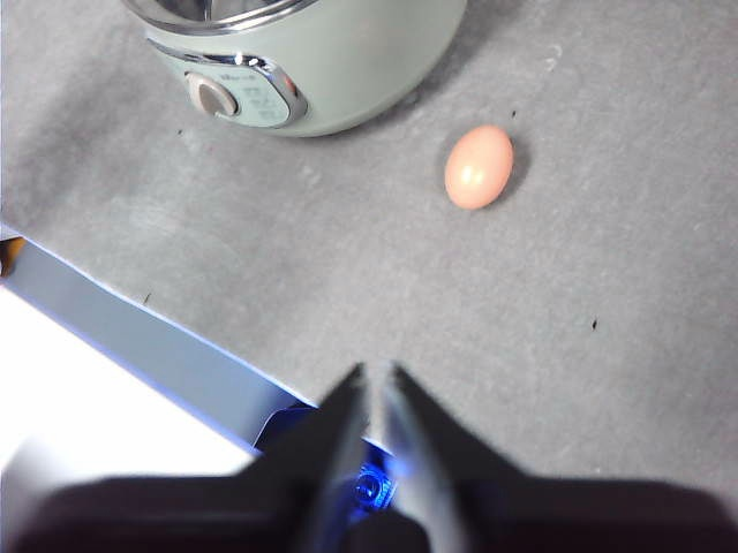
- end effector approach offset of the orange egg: 232 mm.
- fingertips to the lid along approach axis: 253 mm.
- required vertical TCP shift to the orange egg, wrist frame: Up 18 mm.
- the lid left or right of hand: Left.
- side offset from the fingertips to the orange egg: Right 68 mm.
